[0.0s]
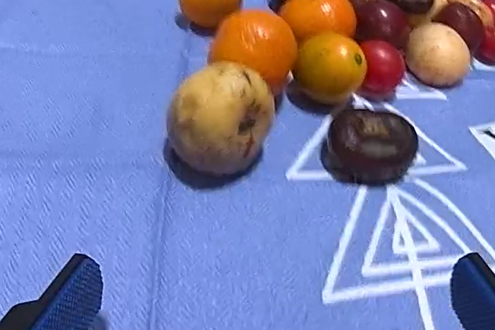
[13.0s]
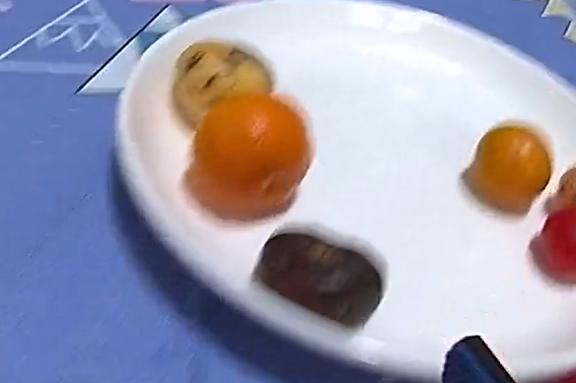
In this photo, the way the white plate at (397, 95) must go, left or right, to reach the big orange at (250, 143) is left.
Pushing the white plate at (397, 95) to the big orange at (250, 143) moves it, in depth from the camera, closer
